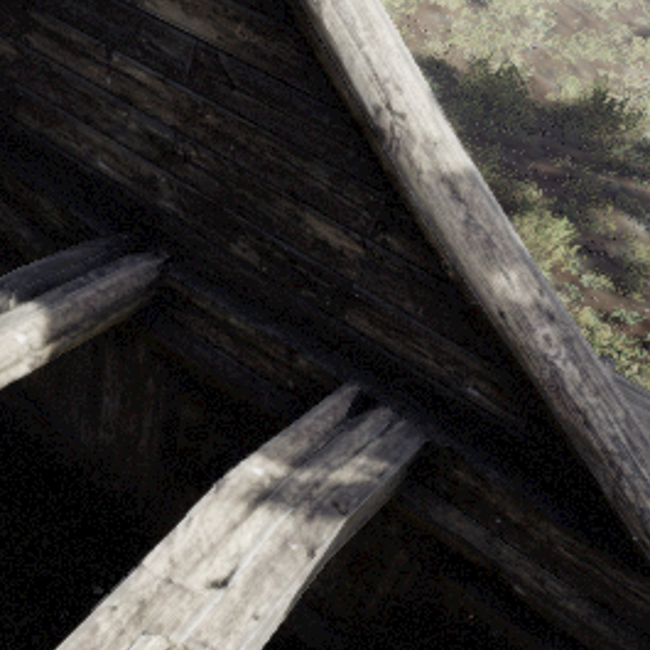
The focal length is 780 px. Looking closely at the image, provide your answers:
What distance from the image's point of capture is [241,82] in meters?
4.72

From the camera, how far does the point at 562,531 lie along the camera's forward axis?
463 cm

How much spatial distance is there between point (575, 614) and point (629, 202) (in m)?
11.8

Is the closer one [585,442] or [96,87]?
[585,442]

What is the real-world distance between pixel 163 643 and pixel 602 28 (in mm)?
20315

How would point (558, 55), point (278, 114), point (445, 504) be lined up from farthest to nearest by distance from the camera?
point (558, 55)
point (445, 504)
point (278, 114)

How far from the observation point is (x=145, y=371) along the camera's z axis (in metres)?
6.30

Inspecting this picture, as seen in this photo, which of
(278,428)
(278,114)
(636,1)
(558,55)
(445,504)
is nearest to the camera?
(278,114)

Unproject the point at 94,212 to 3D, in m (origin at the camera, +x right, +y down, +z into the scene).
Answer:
(-1.74, -0.84, 5.67)

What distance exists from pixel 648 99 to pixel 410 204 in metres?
15.9

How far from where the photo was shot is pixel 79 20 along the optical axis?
5.13 meters

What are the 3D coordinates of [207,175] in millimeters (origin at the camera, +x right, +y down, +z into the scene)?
(-801, -973, 5103)

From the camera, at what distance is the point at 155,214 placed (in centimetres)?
545

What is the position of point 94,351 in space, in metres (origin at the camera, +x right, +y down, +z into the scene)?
(-2.03, 0.24, 6.60)

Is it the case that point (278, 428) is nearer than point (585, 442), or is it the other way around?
point (585, 442)

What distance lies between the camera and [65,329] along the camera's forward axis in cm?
473

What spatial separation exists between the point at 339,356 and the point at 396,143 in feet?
4.87

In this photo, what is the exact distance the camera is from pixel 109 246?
538 cm

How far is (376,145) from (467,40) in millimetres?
14958

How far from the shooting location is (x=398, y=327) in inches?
191

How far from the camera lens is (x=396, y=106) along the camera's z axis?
4.22m

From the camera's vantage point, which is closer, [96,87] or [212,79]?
[212,79]

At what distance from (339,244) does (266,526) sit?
1.80 metres
